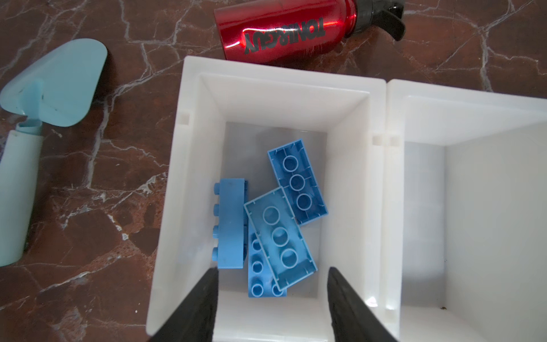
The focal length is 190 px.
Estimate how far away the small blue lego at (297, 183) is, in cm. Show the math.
Physical size ~ 6.3 cm
Edge pixels: (284, 145), (311, 221)
Size in the image = sqrt((311 - 284)**2 + (221 - 145)**2) = 81 px
Distance = focal length * physical size / size in the image = 190 * 6.3 / 81 = 14.8 cm
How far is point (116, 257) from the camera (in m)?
0.173
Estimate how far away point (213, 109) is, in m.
0.142
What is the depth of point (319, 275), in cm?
17.1
